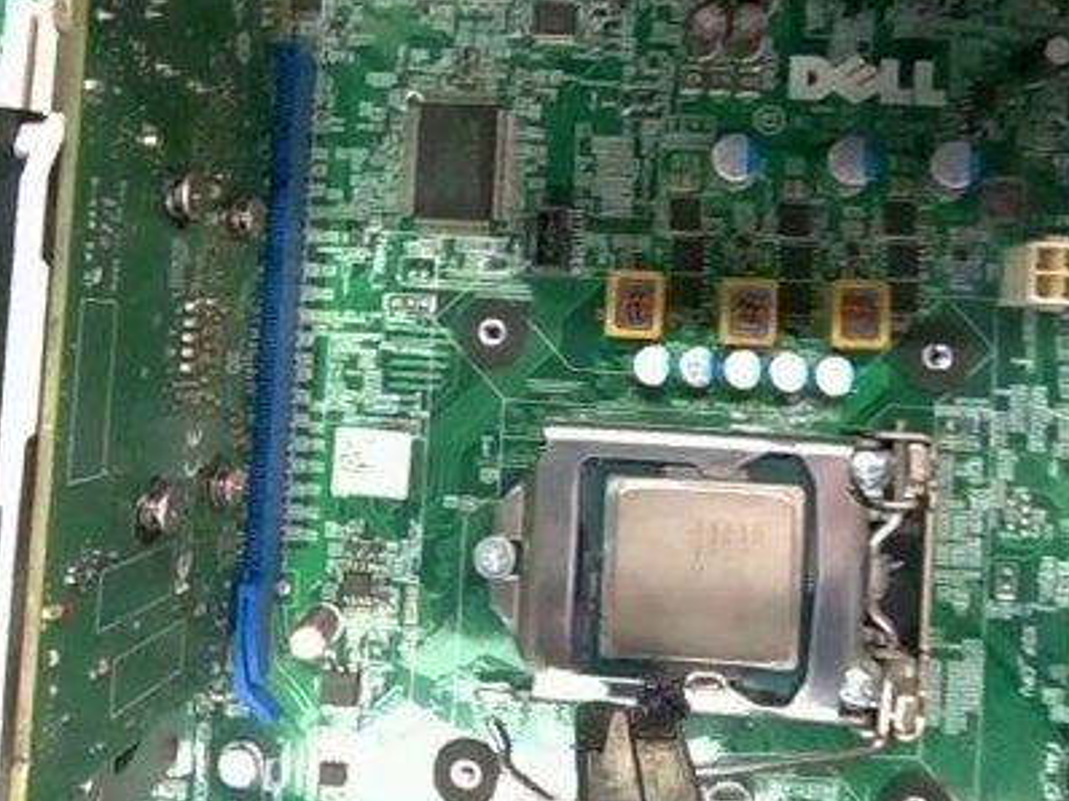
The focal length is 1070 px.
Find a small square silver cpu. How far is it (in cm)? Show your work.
Position in the image: (702, 552)
Endpoints: (602, 567), (800, 576)
Size in pixels = √((800 − 602)² + (576 − 567)²) = 198 px
True size ≈ 3.2 cm
Depth = focal length × true size ÷ size in pixels = 1070 × 3.2 ÷ 198 = 17.3 cm
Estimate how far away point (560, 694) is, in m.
0.175
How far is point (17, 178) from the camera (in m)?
0.117
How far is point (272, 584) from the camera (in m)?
0.178
